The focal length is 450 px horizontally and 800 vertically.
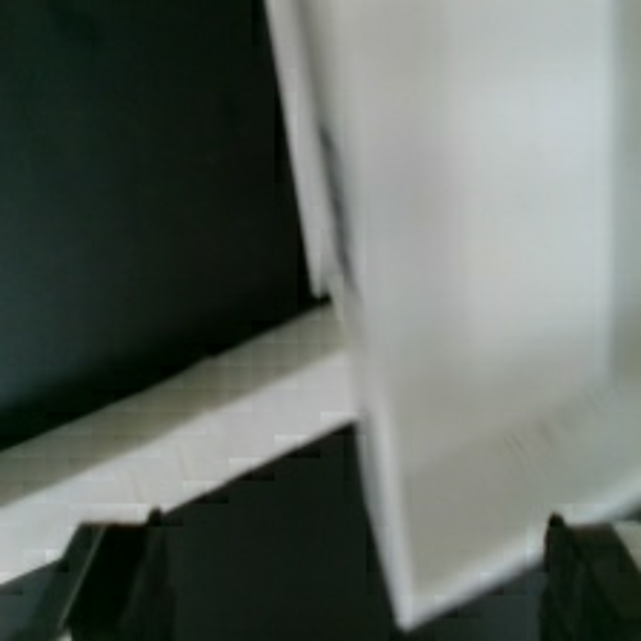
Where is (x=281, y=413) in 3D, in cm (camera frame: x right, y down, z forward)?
(-1.9, 2.4, 19.6)

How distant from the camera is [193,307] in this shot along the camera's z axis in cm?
21.1

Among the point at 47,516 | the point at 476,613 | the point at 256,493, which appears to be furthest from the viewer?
the point at 476,613

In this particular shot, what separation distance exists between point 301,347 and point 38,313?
0.378 ft

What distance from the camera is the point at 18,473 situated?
0.193 metres

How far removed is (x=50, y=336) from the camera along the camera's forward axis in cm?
20.1

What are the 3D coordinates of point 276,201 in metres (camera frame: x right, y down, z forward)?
(-0.022, -0.029, 0.207)

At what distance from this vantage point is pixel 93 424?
205 mm

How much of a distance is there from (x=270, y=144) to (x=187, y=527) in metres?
0.120

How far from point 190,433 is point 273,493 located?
0.207 feet

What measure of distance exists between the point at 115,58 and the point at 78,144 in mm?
26

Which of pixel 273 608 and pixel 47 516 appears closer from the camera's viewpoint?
pixel 47 516

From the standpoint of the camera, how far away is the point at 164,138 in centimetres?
19.2

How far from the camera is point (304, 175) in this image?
20.6 cm

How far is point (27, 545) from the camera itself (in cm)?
18.7

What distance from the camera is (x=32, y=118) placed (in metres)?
0.181

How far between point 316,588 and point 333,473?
0.044 m

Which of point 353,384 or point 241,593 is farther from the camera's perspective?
point 241,593

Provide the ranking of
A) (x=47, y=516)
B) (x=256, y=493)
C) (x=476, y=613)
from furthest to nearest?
(x=476, y=613) → (x=256, y=493) → (x=47, y=516)

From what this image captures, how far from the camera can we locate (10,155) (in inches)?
7.18

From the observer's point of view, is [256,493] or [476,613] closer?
[256,493]

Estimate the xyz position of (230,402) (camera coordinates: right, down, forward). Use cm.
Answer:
(-4.0, 2.1, 19.2)

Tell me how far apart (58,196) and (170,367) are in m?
0.062
